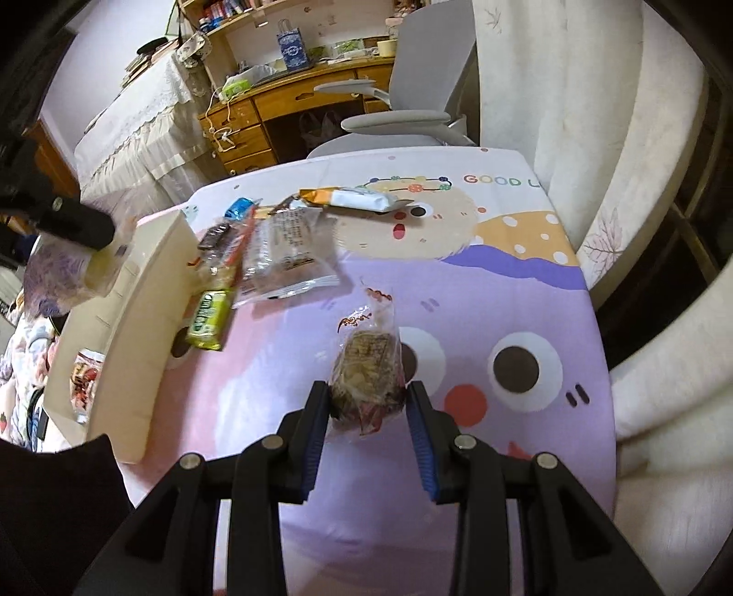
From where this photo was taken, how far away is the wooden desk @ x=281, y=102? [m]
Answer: 0.930 meters.
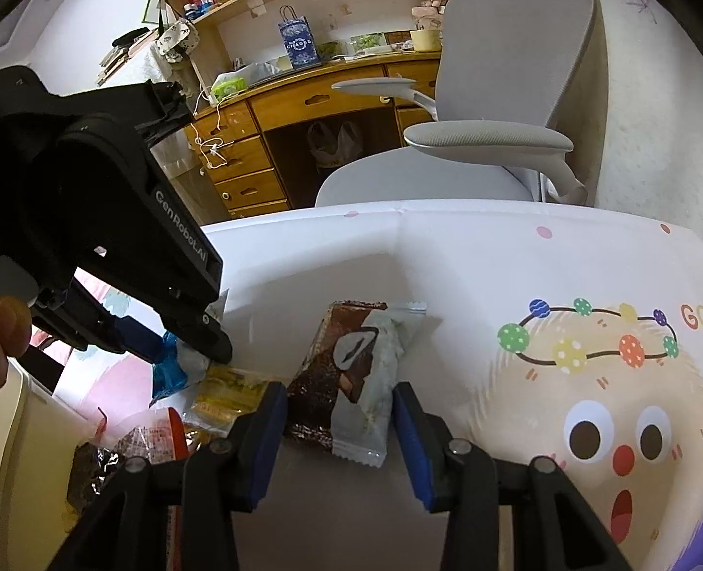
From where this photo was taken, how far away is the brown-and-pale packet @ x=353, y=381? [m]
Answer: 0.115 meters.
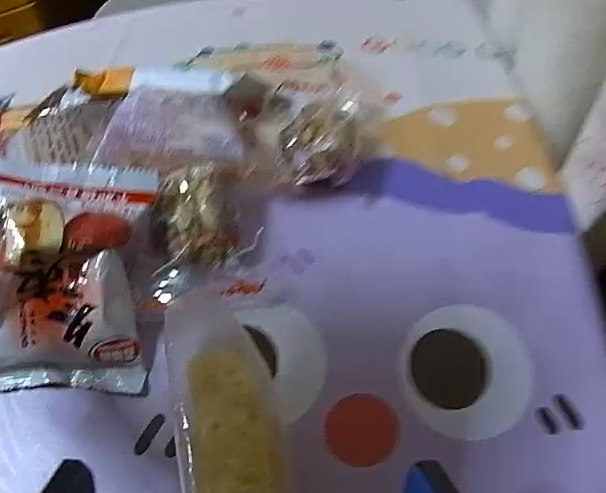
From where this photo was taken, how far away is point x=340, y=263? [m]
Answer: 0.250 meters.
